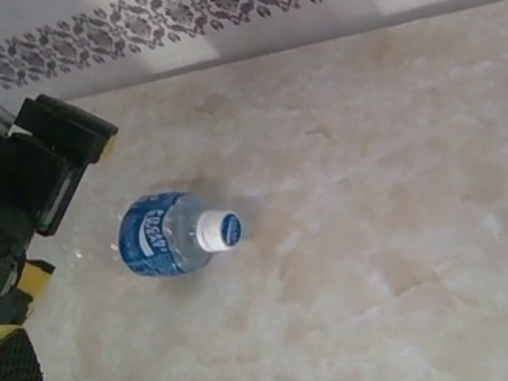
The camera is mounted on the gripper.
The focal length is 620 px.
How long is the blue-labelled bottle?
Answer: 9.6 centimeters
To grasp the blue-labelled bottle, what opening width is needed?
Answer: 6.2 centimeters
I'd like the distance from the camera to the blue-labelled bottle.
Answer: 46.4 centimeters
